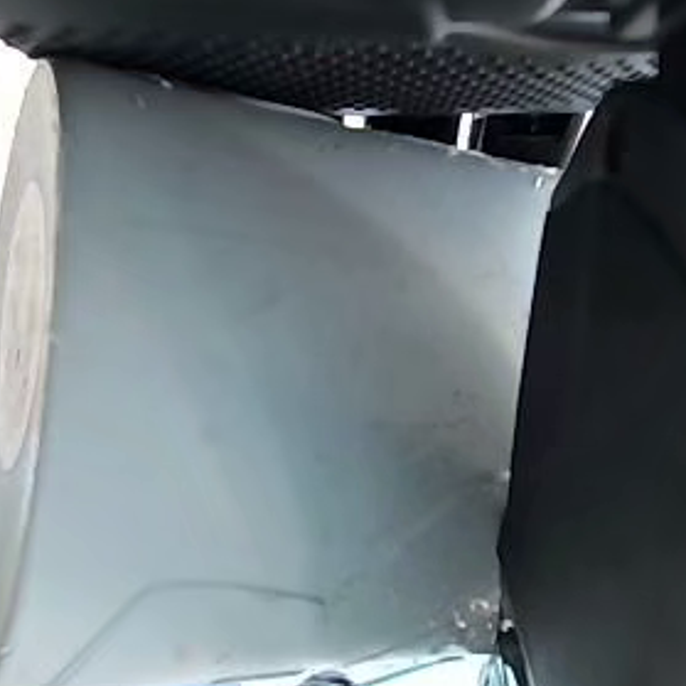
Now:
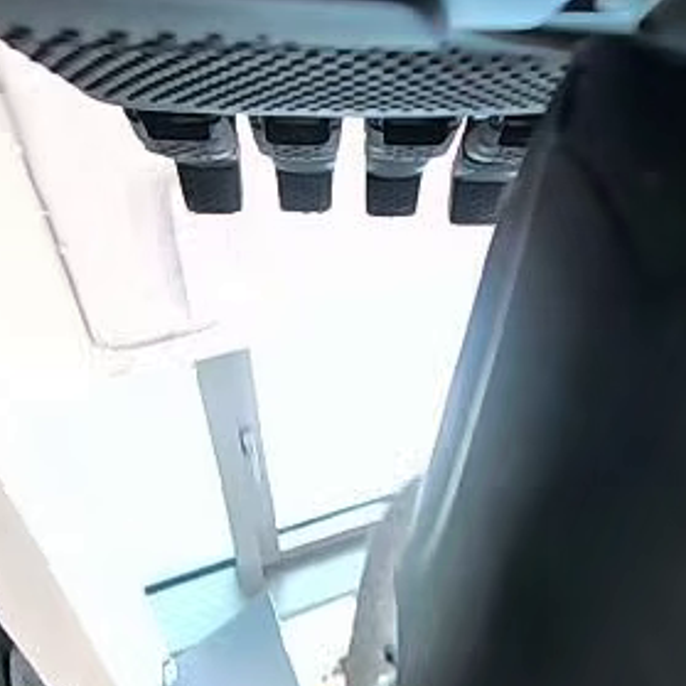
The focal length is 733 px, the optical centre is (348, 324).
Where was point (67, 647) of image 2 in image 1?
out of view
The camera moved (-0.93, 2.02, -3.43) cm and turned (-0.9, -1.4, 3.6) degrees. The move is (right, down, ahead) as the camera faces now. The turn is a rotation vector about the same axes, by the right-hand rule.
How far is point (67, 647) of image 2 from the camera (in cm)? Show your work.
Match in image 1: out of view, so can't triangulate
Depth by eye: about 46.2 cm
